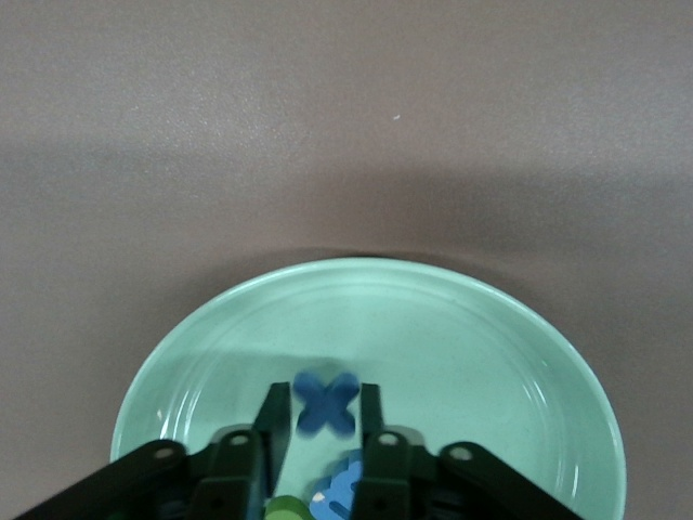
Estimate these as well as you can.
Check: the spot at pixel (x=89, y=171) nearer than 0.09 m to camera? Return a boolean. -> false
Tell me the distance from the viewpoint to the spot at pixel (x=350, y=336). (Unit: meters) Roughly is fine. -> about 0.17 m
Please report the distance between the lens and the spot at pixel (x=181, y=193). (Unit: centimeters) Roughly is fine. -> about 17 cm
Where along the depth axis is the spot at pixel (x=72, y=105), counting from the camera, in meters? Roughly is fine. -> about 0.16 m
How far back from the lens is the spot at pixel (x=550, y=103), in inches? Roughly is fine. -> about 6 in
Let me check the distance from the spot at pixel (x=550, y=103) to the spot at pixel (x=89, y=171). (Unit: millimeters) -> about 179 mm
